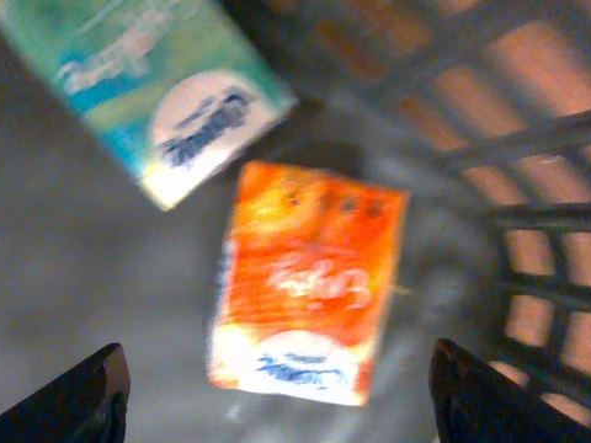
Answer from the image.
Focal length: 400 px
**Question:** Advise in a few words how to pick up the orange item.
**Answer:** Grip gently by opposite edges.

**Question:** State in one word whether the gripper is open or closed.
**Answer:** Open

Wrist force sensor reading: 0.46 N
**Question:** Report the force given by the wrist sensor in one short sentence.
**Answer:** The wrist sensor reads 0.46 N.

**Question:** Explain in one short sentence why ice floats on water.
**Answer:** Ice floats because it is less dense than liquid water.

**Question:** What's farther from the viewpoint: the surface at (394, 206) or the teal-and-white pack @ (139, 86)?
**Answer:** the surface at (394, 206)

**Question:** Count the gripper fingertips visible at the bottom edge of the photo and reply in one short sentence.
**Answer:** There are two fingertips visible.

